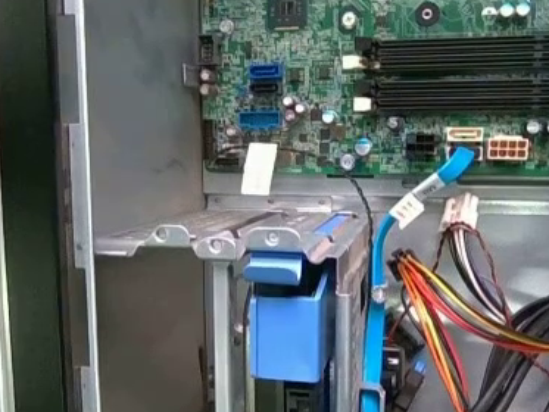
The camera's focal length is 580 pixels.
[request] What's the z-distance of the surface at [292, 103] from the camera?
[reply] Close to 12.1 inches.
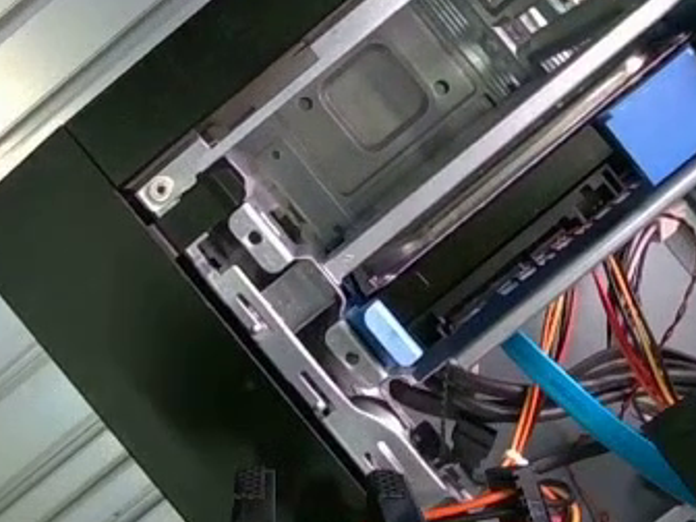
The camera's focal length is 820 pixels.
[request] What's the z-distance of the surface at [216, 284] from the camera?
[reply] Close to 7.2 inches.
